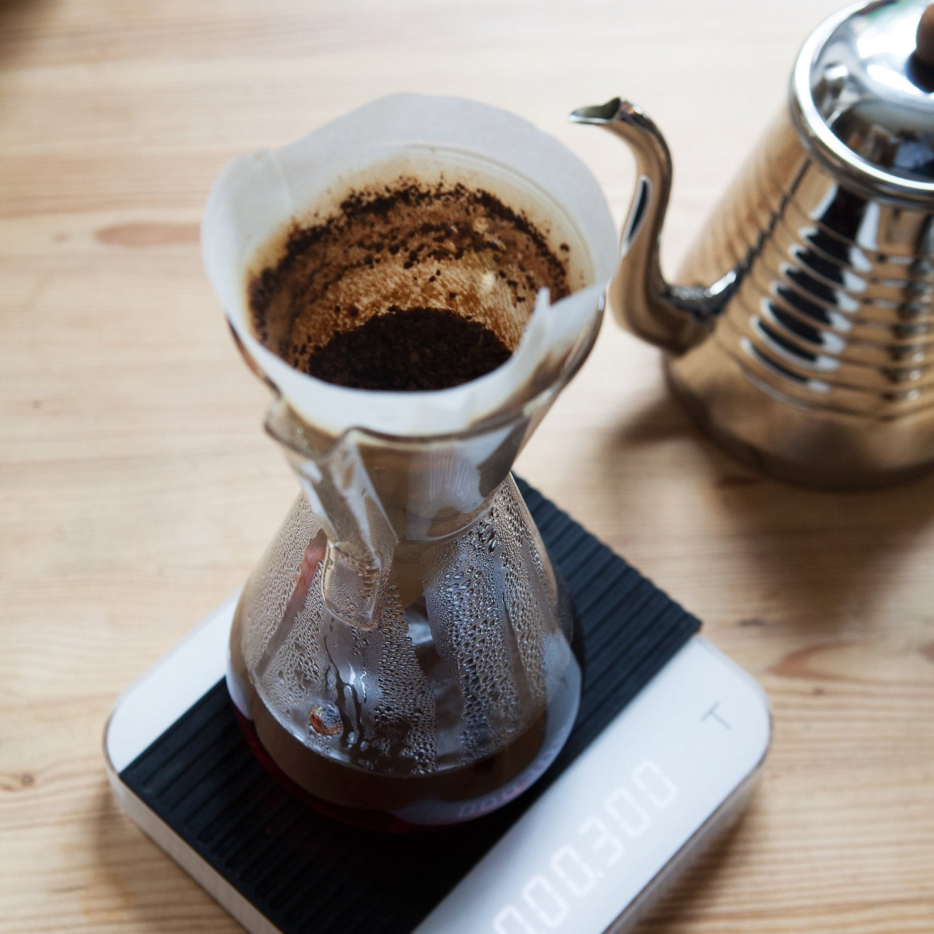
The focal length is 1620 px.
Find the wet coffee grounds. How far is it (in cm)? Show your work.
Location: (406, 286)
Edge pixels: (252, 314), (569, 258)
Size in pixels = sqrt((569 - 252)^2 + (314 - 258)^2) = 322 px
True size: about 9.2 cm
Distance from the camera = focal length * true size / size in pixels = 1620 * 9.2 / 322 = 46.3 cm
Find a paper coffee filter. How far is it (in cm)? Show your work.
Location: (437, 142)
Edge pixels: (201, 232), (616, 260)
Size in pixels = sqrt((616 - 201)^2 + (260 - 232)^2) = 416 px
True size: about 10.8 cm
Distance from the camera = focal length * true size / size in pixels = 1620 * 10.8 / 416 = 42.1 cm
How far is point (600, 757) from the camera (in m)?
0.584
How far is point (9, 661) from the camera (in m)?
0.627
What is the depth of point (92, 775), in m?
0.608
